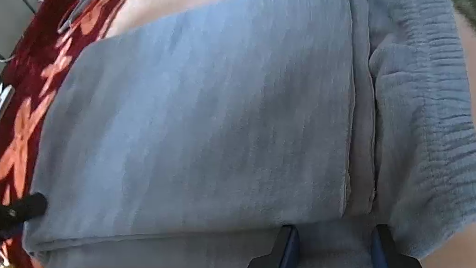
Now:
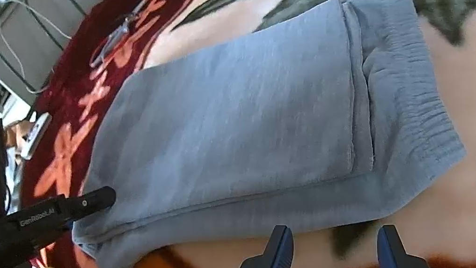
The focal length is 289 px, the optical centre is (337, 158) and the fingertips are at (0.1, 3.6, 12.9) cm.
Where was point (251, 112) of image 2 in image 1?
[212, 111]
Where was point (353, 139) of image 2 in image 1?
[349, 167]
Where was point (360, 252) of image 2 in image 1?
out of view
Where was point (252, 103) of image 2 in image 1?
[213, 98]
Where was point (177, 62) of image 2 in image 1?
[135, 33]
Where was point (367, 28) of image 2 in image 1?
[377, 5]
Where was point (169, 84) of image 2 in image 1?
[122, 62]
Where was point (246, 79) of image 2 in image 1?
[210, 63]
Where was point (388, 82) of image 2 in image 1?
[403, 93]
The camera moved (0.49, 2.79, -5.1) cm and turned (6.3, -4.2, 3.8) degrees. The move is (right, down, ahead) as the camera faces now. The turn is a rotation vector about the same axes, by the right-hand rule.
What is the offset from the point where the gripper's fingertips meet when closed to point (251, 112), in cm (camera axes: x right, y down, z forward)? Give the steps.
Match in image 1: (212, 111)
Lens distortion: noticeable, but triangulation still works here
Without the rotation = (212, 111) rotated by (-6.3, 4.2, -3.8) degrees = (236, 151)
Parallax in y = 151 - 112 = 39 px
Pixels from centre = 151 - 158 = -7 px
Depth = (focal length × move down - pixels from centre × move ahead) / parallax = (289 × 2.79 - (-7) × (-5.1)) / 39 = (806.31 - 35.7) / 39 = 770.61 / 39 = 19.8 cm
Right of the camera ≈ -6.1 cm
Down from the camera ≈ -3.3 cm
Offset = (right, down, depth) - fingertips = (-6.1, -3.3, 19.8) - (0.1, 3.6, 12.9) = (-6.2, -6.9, 6.9) cm
Between the fingers? no
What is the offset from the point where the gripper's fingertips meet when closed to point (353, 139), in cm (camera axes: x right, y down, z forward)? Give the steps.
Match in image 1: (349, 167)
Lens distortion: small
Without the rotation = (349, 167) rotated by (-6.3, 4.2, -3.8) degrees = (372, 198)
Parallax in y = 198 - 139 = 59 px
Pixels from centre = 198 - 158 = 40 px
Depth = (focal length × move down - pixels from centre × move ahead) / parallax = (289 × 2.79 - 40 × (-5.1)) / 59 = (806.31 - (-204)) / 59 = 1010.31 / 59 = 17.1 cm
Right of the camera = (x - centre x) × depth / focal length = (353 - 337) × 17.1 / 289 = 0.9 cm
Down from the camera = (y - centre y) × depth / focal length = (139 - 158) × 17.1 / 289 = -1.1 cm
Offset = (right, down, depth) - fingertips = (0.9, -1.1, 17.1) - (0.1, 3.6, 12.9) = (0.8, -4.7, 4.2) cm
Between the fingers? no
